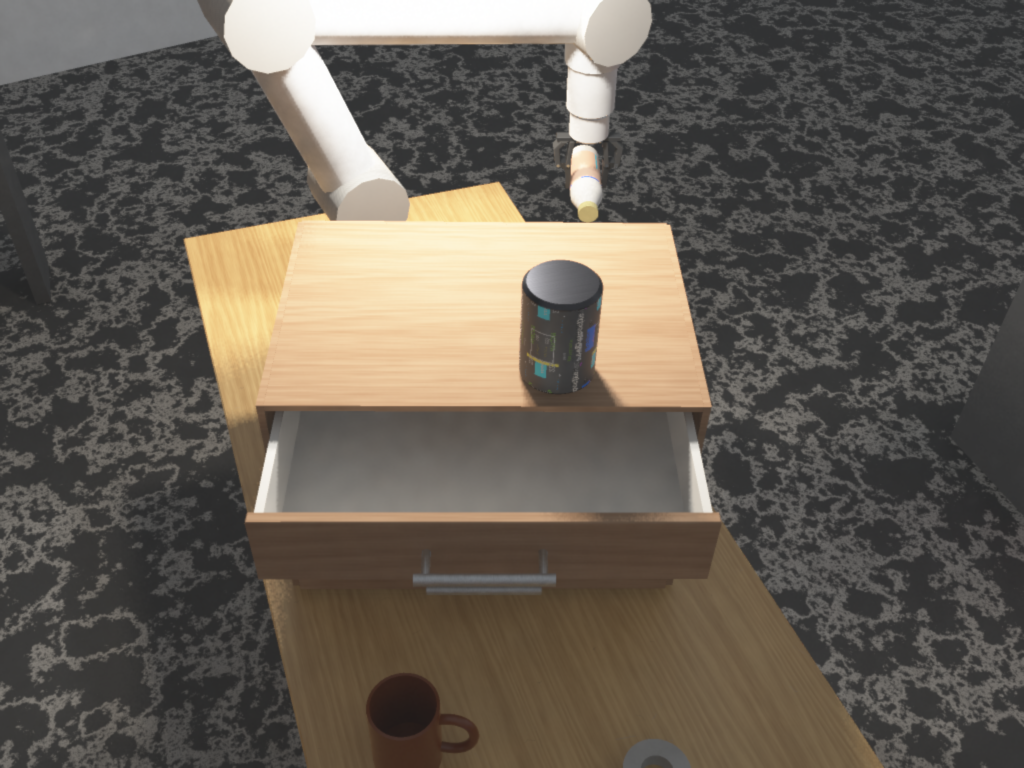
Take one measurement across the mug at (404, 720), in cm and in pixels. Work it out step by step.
Real size ≈ 10.2 cm
Opposite edges: (367, 720), (470, 720)
Apparent size = 470 - 367 = 103 px
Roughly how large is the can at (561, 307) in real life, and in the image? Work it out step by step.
Real size ≈ 12.5 cm
Opposite edges: (558, 393), (563, 260)
Apparent size = √((563 - 558)² + (393 - 260)²) = 133 px
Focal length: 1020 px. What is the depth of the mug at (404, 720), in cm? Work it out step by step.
Distance = focal length × real size / apparent size = 1020 × 10.2 / 103 = 101.0 cm
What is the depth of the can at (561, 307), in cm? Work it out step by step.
Distance = focal length × real size / apparent size = 1020 × 12.5 / 133 = 95.9 cm
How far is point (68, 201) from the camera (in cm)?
284.4
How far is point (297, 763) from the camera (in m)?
1.673
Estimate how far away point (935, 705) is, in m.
1.776
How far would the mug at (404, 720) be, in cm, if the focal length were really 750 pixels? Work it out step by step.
Distance = focal length × real size / apparent size = 750 × 10.2 / 103 = 74.3 cm
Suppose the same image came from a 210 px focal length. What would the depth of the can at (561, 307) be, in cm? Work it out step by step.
Distance = focal length × real size / apparent size = 210 × 12.5 / 133 = 19.7 cm
